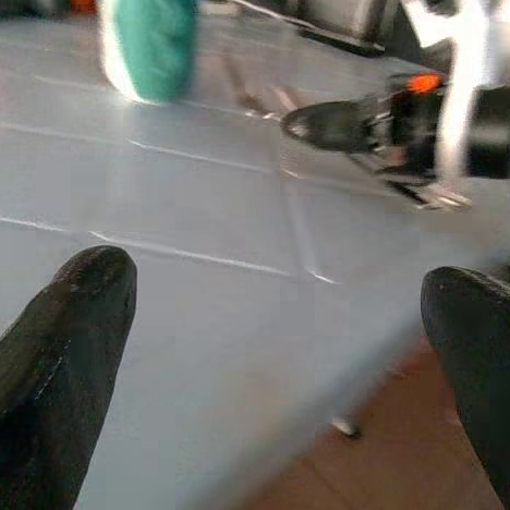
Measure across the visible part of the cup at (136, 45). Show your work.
Real size ≈ 7.6 cm
Edge pixels: (100, 45), (194, 45)
Apparent size = 194 - 100 = 94 px
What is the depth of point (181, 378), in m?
0.150
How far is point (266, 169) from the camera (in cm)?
29.3
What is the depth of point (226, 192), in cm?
26.1
